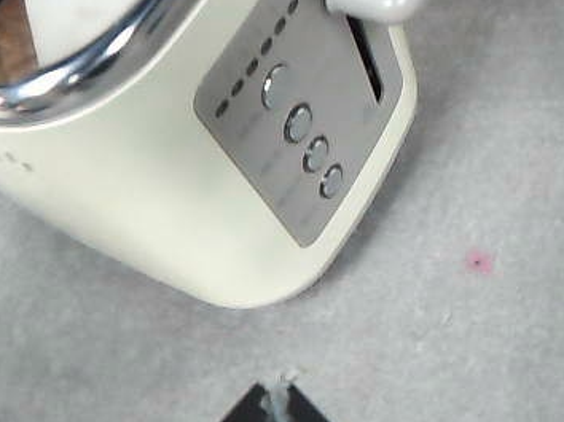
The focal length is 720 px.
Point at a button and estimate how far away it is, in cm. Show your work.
Position in the image: (300, 118)
Opposite edges: (292, 143), (305, 103)
Span in the image = sqrt((305 - 292)**2 + (143 - 103)**2) = 42 px
Physical span ~ 1.4 cm
Distance from the camera = focal length * physical span / span in the image = 720 * 1.4 / 42 = 24.0 cm
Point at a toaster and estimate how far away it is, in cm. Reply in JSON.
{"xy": [169, 62], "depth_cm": 18.3}
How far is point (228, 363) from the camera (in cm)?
33.1
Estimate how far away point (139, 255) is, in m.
0.28
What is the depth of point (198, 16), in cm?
18.3
